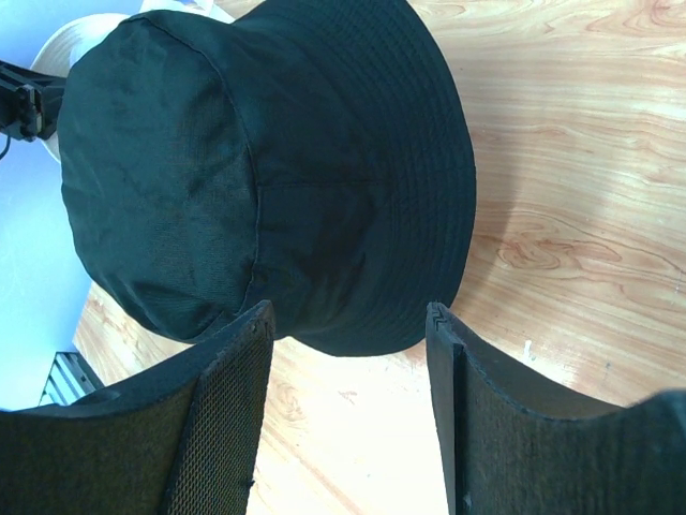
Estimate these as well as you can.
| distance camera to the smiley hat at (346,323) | 277 millimeters |
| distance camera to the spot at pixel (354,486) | 377 millimeters |
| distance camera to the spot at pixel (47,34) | 701 millimeters |
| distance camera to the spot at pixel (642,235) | 273 millimeters |
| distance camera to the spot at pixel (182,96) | 191 millimeters |
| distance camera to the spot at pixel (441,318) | 126 millimeters |
